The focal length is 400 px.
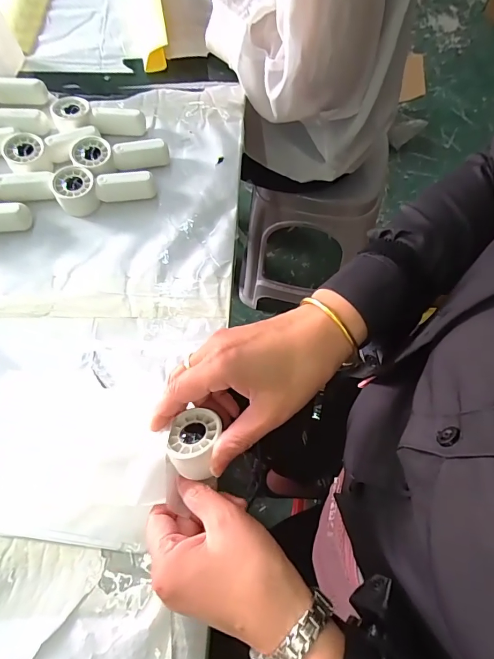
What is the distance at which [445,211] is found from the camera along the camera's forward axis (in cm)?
31.2

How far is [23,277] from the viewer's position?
0.431 m

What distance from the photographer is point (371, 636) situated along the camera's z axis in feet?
0.848

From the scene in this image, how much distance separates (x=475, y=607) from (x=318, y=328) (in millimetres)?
170

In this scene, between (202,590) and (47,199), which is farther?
(47,199)

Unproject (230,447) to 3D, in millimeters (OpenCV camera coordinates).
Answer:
(-12, 85, 288)

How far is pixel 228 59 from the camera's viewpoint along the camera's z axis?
56.6 cm

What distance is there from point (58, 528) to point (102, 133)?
0.450 meters

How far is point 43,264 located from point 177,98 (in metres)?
0.303

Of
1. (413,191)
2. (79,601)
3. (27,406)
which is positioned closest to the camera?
(79,601)

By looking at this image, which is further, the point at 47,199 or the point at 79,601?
the point at 47,199

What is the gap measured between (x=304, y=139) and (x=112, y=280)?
16.63 inches

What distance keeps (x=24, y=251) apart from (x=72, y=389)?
0.176 meters

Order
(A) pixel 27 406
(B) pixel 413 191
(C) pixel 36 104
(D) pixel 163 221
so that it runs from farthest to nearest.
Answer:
(B) pixel 413 191 > (C) pixel 36 104 > (D) pixel 163 221 > (A) pixel 27 406

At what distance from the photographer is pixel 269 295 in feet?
3.775

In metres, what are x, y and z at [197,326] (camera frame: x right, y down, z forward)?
(-0.050, -0.003, 0.410)

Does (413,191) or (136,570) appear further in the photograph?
(413,191)

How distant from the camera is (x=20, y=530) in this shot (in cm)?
32.9

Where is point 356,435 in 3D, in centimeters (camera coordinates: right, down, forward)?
(9.9, 9.6, 36.3)

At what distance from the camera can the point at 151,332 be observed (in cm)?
40.6

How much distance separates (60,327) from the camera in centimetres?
40.7

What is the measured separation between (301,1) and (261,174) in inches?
14.22

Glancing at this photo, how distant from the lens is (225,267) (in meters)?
0.439
